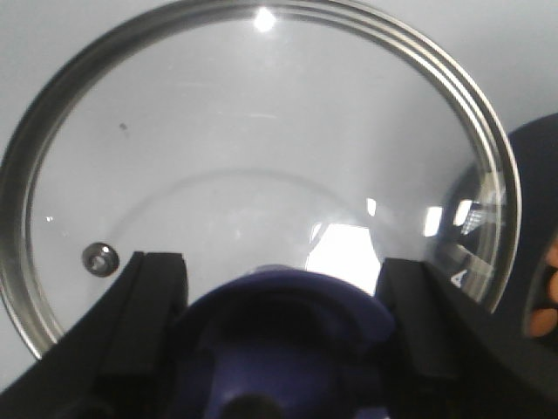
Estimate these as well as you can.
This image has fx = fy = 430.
Do you think the spot at x=393, y=278 or the spot at x=3, y=355 is closer to the camera? Answer: The spot at x=393, y=278
Depth check: which is nearer the camera, the spot at x=113, y=277 or the spot at x=332, y=375? Answer: The spot at x=332, y=375
Which of the two, the spot at x=139, y=261 or the spot at x=476, y=125, is further from the camera? Answer: The spot at x=476, y=125
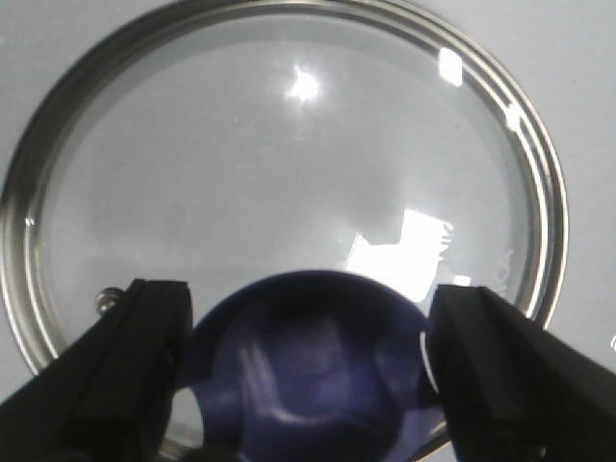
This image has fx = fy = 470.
Do you think the knob at x=306, y=366 or the lid at x=280, y=183 is closer to the camera? Answer: The knob
Which of the two, the spot at x=594, y=187 or the spot at x=95, y=91, is further from the camera? Answer: The spot at x=594, y=187
